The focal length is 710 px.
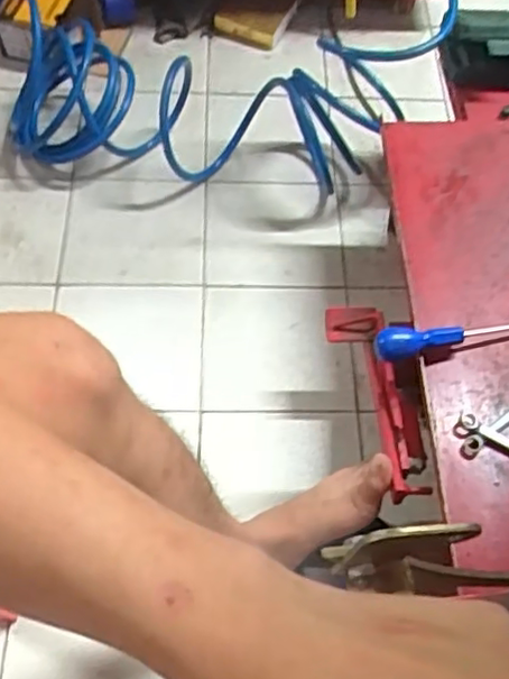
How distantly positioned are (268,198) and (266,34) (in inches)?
12.44

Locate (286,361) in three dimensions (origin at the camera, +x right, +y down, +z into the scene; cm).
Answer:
(4.2, 3.1, 93.3)

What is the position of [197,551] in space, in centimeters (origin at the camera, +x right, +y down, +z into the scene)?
(-1.9, 7.0, 23.1)

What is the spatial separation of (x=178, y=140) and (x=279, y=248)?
0.243 metres

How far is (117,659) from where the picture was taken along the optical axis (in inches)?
28.36

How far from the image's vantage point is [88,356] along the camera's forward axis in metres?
0.333

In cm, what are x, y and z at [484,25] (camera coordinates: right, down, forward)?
(27.4, -36.9, 87.8)

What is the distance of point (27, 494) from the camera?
0.755 ft

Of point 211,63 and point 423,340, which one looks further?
point 211,63

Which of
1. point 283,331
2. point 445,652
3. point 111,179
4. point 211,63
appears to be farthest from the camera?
point 211,63

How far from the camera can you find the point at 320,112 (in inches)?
40.28

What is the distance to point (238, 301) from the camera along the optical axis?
3.237 feet

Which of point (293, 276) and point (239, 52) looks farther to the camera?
point (239, 52)

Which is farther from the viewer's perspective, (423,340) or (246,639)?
(423,340)

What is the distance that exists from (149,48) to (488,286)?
0.736m

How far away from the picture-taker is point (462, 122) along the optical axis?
2.934 feet

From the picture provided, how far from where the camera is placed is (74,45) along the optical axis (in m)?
1.076

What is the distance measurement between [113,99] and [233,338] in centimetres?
42.8

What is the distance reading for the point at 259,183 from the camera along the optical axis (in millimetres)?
1080

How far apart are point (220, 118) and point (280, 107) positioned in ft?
0.338

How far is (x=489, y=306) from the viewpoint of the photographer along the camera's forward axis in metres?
0.755

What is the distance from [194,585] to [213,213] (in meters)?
0.871

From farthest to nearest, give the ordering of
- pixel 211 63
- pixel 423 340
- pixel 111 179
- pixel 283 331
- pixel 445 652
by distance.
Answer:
pixel 211 63, pixel 111 179, pixel 283 331, pixel 423 340, pixel 445 652
